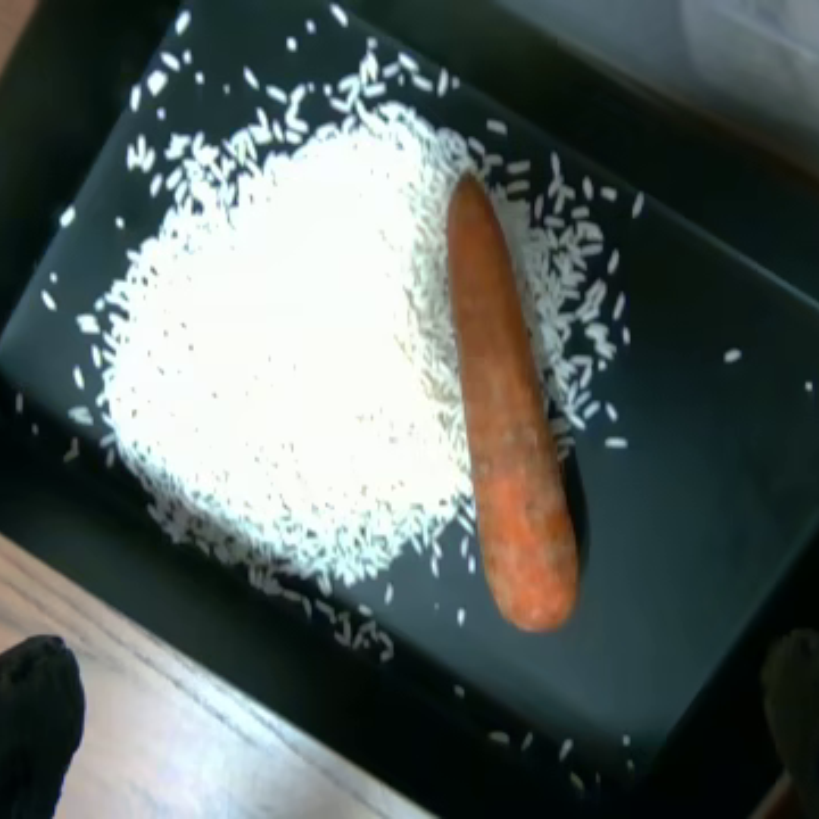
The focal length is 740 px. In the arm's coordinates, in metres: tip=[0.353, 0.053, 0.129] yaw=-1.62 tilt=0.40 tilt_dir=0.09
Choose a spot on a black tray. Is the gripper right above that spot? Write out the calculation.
Black tray: pixel (717, 567)
Spot straight below the gripper: (439, 496)
Gap right in the picture ~ 0.084 m
Gap up in the picture ~ -0.021 m
Picture right, in the arm's axes = (cos(yaw), sin(yaw)) = (cos(-1.62), sin(-1.62)) = (-0.049, -0.999)
Picture up, in the arm's axes = (-sin(yaw), cos(yaw)) = (0.999, -0.049)
Move = gap right * picture right + gap up * picture up = 0.084 * (-0.049, -0.999) + (-0.021) * (0.999, -0.049) = (-0.025, -0.083) m
Goal = tip + move = (0.353, 0.053) + (-0.025, -0.083) = (0.328, -0.030) m
Distance to move = sqrt((-0.025)**2 + (-0.083)**2) = 0.087 m
Lined up (within 0.02 m)? 0.087 >= 0.02, so no
